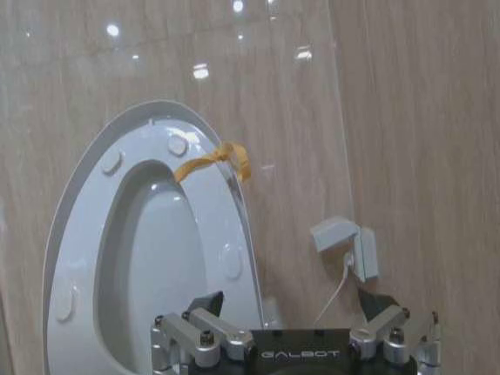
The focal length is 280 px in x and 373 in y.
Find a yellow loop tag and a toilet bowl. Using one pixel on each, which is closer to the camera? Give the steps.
Yellow loop tag: pixel (233, 152), depth ≈ 49.3 cm
Toilet bowl: pixel (142, 243), depth ≈ 56.7 cm
Depths: 49.3 < 56.7
Answer: yellow loop tag
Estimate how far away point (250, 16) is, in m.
0.826
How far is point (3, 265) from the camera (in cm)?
77.8
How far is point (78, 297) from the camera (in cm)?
48.9
